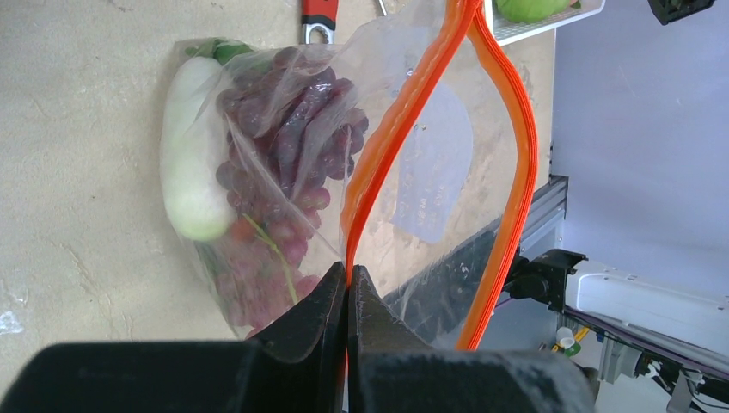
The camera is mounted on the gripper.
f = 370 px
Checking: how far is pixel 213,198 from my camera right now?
23.5 cm
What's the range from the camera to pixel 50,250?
25.8 cm
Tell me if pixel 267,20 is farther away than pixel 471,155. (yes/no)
no
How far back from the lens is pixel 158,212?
29.7 cm
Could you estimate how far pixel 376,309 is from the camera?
9.5 cm
